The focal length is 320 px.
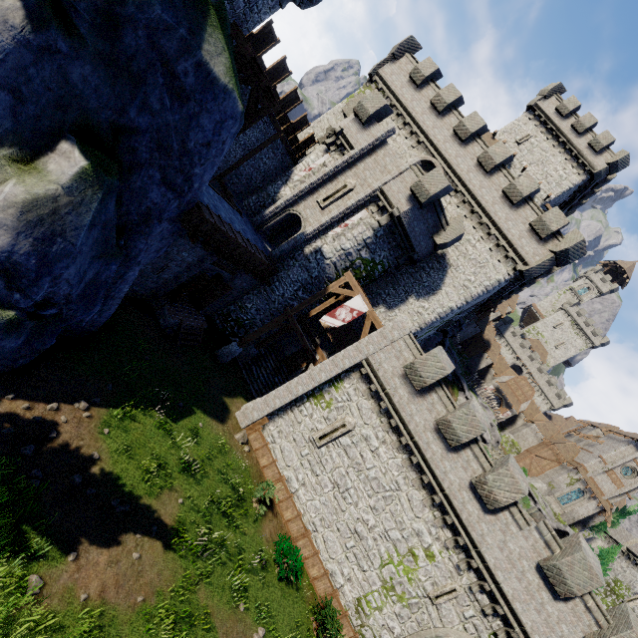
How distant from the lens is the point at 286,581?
14930 mm

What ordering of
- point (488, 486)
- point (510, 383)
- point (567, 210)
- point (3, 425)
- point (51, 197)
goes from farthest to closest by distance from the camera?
point (510, 383) > point (567, 210) > point (488, 486) > point (3, 425) > point (51, 197)

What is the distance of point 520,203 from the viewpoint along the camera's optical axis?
21.9 m

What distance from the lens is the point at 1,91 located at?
6520 mm

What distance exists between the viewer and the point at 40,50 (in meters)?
6.65

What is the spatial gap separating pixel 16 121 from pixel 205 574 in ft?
47.1

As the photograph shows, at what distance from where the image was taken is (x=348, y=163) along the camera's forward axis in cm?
2116

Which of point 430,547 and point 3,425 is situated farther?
point 430,547

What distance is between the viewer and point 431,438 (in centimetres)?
1570

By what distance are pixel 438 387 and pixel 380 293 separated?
31.5 feet

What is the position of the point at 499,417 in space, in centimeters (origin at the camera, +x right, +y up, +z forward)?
(2962, -1607, 5222)

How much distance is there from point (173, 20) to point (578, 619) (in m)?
25.7

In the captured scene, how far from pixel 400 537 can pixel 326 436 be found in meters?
5.99

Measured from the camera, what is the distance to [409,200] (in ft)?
64.6

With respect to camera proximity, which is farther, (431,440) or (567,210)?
(567,210)

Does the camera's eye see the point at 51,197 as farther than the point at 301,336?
No

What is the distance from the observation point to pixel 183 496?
12109 millimetres

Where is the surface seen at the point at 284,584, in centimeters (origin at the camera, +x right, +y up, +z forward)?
(-159, -1224, 1470)

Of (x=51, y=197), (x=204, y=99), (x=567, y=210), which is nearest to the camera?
(x=51, y=197)

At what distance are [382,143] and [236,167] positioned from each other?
9.74 metres

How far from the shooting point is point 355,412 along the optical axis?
56.5ft

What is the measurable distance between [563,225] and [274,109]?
63.0ft

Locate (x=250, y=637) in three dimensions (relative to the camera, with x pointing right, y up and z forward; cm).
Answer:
(-249, -1161, 1162)
